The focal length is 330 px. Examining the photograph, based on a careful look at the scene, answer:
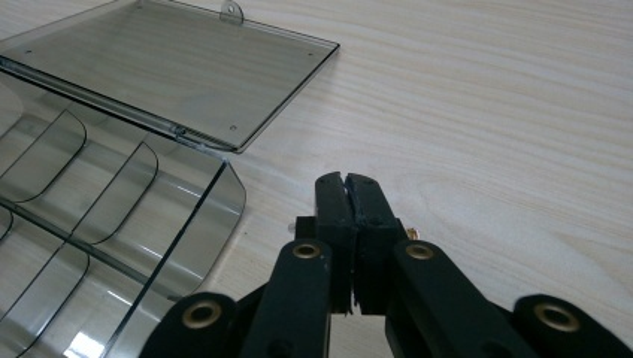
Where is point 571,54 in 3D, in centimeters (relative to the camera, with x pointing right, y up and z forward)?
(16.4, 8.0, 20.7)

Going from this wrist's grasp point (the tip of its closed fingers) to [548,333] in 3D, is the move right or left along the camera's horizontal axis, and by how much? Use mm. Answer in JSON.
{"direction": "right", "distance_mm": 28}

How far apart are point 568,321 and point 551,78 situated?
0.654ft

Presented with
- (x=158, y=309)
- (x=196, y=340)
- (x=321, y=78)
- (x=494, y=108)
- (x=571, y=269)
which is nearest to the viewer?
(x=196, y=340)

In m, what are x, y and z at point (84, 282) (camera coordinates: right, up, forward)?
(-0.119, -0.054, 0.166)

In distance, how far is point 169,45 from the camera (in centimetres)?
24.2

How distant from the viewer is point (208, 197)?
0.439ft

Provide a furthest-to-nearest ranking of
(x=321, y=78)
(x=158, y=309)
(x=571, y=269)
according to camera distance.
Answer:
(x=321, y=78) → (x=571, y=269) → (x=158, y=309)

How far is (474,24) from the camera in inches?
8.90

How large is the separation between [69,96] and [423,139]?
191 mm

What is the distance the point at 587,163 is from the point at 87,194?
281 millimetres

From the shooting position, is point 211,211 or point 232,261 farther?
point 232,261

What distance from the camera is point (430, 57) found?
21.6 centimetres

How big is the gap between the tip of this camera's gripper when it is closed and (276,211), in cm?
7.1

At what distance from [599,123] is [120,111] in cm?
25.7

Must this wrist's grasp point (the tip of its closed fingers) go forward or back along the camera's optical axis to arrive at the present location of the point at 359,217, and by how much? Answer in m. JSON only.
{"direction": "back", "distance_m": 0.031}

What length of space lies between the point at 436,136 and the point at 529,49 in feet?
0.313

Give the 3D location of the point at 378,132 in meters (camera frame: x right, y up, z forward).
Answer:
(0.037, 0.028, 0.193)

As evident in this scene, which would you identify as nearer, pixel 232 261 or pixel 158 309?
pixel 158 309

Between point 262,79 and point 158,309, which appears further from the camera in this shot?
point 262,79

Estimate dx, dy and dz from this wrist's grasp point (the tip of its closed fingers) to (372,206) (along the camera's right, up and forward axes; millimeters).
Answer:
(6, -1, -28)

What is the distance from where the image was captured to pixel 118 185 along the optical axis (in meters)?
0.189

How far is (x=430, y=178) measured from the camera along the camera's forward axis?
0.177 metres

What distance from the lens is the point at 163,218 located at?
0.177 metres

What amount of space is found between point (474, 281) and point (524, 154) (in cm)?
7.9

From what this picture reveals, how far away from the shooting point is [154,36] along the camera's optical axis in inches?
9.77

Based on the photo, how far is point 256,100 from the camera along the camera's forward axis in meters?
0.211
